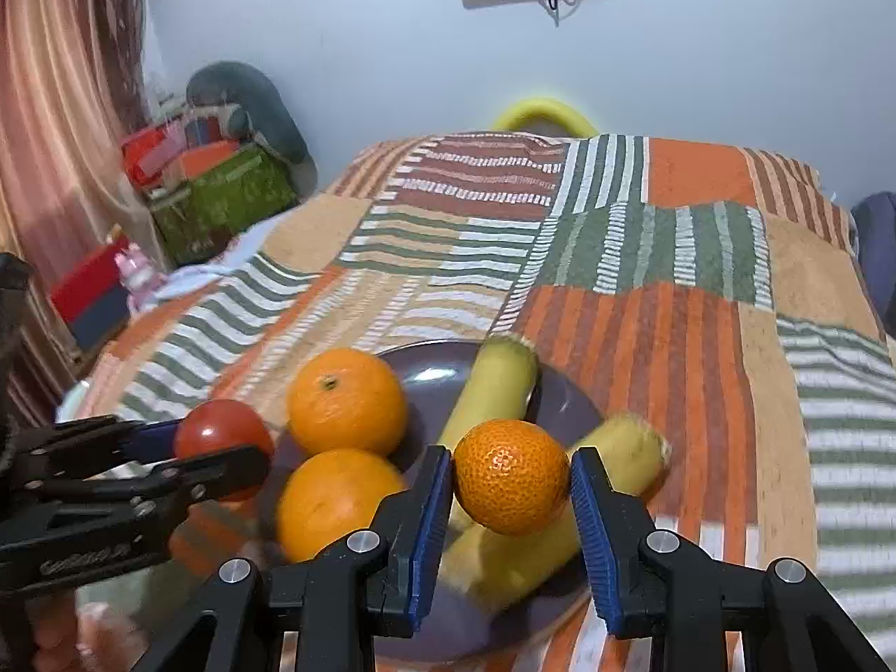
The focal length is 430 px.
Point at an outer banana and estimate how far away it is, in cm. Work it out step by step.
Position in the image: (498, 386)
Edge pixels: (465, 385), (526, 412)
Size in the image = √((526 − 465)² + (412 − 385)²) = 67 px
Actual size ≈ 3.5 cm
Depth = focal length × actual size ÷ size in the image = 430 × 3.5 ÷ 67 = 22.5 cm
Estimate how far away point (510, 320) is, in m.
0.32
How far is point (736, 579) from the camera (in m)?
0.07
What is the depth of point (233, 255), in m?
0.83
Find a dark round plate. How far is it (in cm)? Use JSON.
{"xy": [433, 370], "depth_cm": 26.7}
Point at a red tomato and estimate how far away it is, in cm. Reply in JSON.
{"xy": [215, 424], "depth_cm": 15.3}
